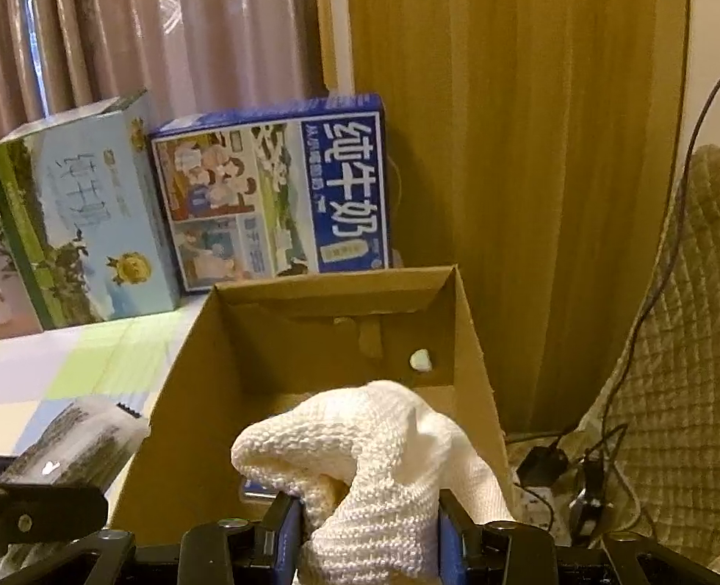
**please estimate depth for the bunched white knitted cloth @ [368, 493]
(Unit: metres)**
0.112 metres

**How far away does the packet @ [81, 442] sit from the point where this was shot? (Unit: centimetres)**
17.3 centimetres

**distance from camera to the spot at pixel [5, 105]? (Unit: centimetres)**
132.2 centimetres

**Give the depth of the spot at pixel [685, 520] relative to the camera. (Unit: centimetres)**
63.6 centimetres

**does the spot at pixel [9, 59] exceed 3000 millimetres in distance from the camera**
No

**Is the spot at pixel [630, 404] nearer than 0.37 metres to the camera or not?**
No

